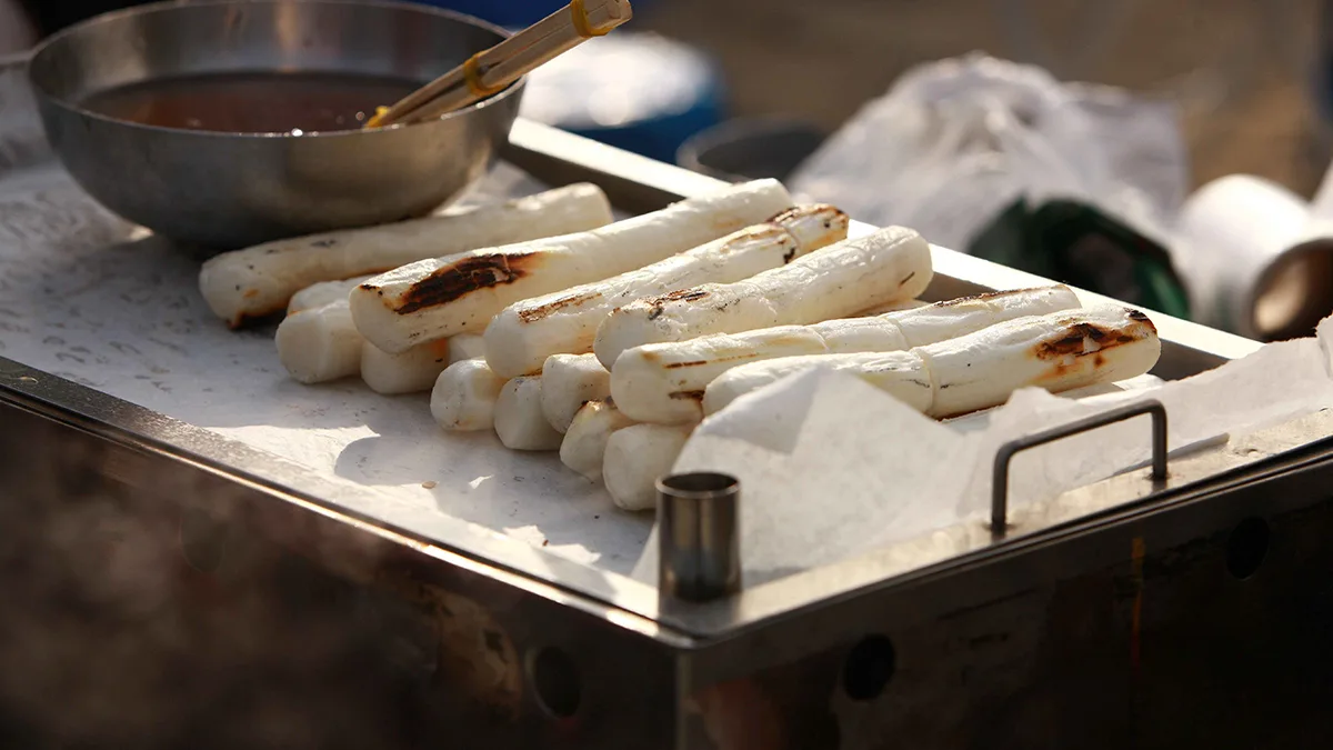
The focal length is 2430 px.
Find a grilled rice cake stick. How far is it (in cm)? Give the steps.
Location: (714, 353)
Edge pixels: (611, 390), (1071, 293)
Span in pixels = sqrt((1071 - 611)**2 + (390 - 293)**2) = 470 px
Real span ~ 17.2 cm
Distance from the camera = focal length * real span / span in pixels = 2430 * 17.2 / 470 = 88.9 cm
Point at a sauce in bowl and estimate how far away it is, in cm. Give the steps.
Location: (253, 101)
Edge pixels: (82, 105), (419, 86)
Span in pixels = sqrt((419 - 82)**2 + (105 - 86)**2) = 338 px
Real span ~ 15.4 cm
Distance from the camera = focal length * real span / span in pixels = 2430 * 15.4 / 338 = 110.7 cm
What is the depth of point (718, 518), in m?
0.788
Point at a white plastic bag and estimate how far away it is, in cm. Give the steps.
Location: (998, 150)
Edge pixels: (798, 168), (1184, 147)
Span in pixels = sqrt((1184 - 798)**2 + (168 - 147)**2) = 387 px
Real span ~ 23.9 cm
Distance from the camera = focal length * real span / span in pixels = 2430 * 23.9 / 387 = 150.1 cm
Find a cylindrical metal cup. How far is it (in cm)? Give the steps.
Location: (699, 536)
Edge pixels: (698, 473), (700, 601)
Span in pixels = sqrt((700 - 698)**2 + (601 - 473)**2) = 128 px
Real span ~ 4.1 cm
Distance from the camera = focal length * real span / span in pixels = 2430 * 4.1 / 128 = 77.8 cm
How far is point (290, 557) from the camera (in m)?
0.871
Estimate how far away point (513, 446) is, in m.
0.921
